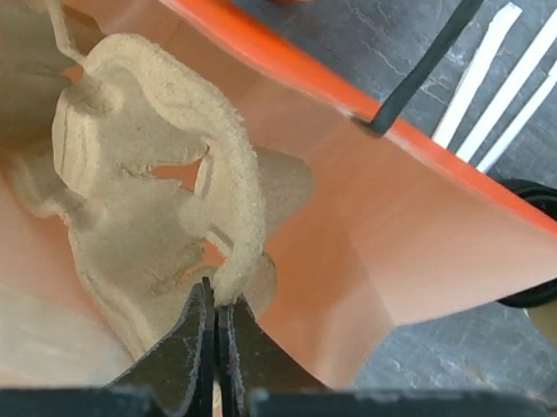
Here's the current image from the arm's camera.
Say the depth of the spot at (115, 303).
178 millimeters.
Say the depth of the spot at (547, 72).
399 millimeters.
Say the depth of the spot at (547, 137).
412 millimeters.
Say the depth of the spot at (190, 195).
190 millimeters.
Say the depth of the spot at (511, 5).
377 millimeters.
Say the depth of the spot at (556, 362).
461 millimeters.
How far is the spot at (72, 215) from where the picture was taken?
194 millimeters.
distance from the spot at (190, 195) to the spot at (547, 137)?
332 millimeters.
